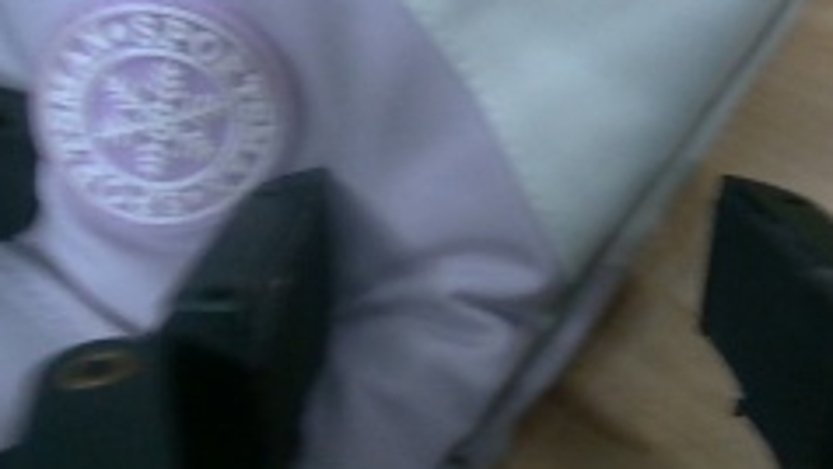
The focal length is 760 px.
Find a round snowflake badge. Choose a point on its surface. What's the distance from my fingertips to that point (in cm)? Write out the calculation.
Where the fingertips would meet: at (503, 243), depth ≈ 11.2 cm
Round snowflake badge: at (159, 99), depth ≈ 8.8 cm
Forward = object depth - fingertip depth = 8.8 - 11.2 = -2.4 cm
Right of the fingertips ≈ -4.2 cm
Down from the fingertips ≈ -1.8 cm
Distance = √(forward² + right² + down²) = √((-2.4)² + (-4.2)² + (-1.8)²) = 5.2 cm
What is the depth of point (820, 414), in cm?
7.2
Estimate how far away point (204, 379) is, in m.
0.068
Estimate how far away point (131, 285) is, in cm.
9.8
